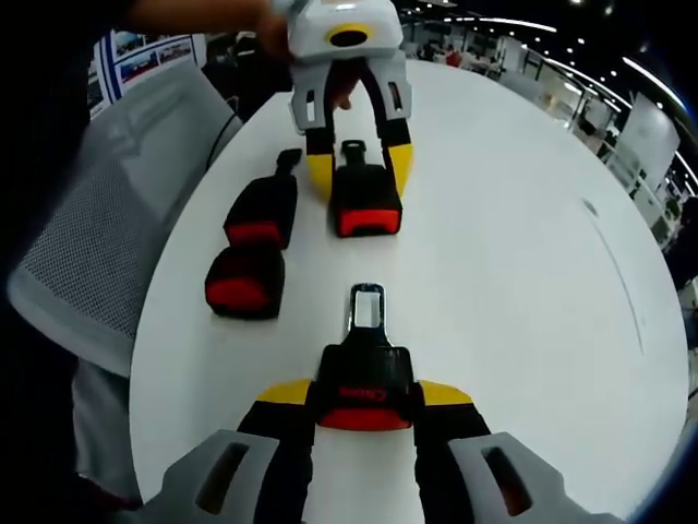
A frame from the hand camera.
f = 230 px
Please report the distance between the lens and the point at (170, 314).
Approx. 14.8 cm.
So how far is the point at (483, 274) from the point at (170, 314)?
Approx. 26.6 cm.
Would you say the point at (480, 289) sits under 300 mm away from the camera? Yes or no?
Yes.
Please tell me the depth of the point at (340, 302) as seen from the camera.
Approx. 15.8 cm.
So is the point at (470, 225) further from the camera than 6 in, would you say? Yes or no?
Yes.
